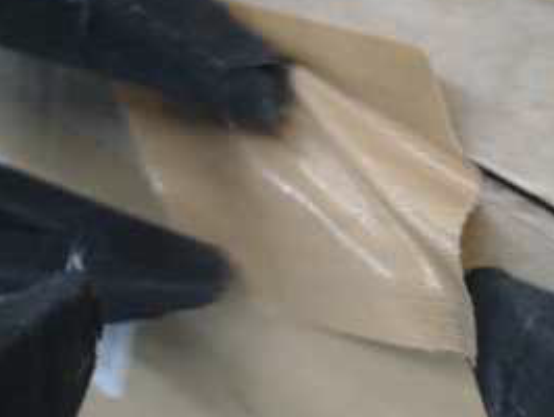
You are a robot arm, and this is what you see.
Are the camera and the surface at [502, 172] more than 9 cm apart?
Yes
Is the camera more than 7 cm away from the tape at [348, 215]?
Yes
What's the range from the camera to the surface at [253, 236]? Use centimeters. Reply in plain English.
The surface at [253, 236] has a depth from the camera of 17.2 cm.
For the log: distance between the tape at [348, 215] and the surface at [469, 78]? Use centimeters. Reply in plain English.
A string stretched from the tape at [348, 215] to the surface at [469, 78] would measure 2.3 cm.
From this vantage point, how far off is the surface at [469, 78]? Use centimeters. Reply in plain English.
The estimated depth of the surface at [469, 78] from the camera is 15.1 cm.
How far from the camera would you say the surface at [173, 161] is? Use centimeters. Reply in plain English.
The camera sees the surface at [173, 161] at a depth of 17.4 cm.
the surface at [298, 21] further than 23 cm from cam
No
Guess how far the surface at [457, 311] is from the lens. Use centimeters. Reply in plain English.
The scene depth at the surface at [457, 311] is 15.0 cm.
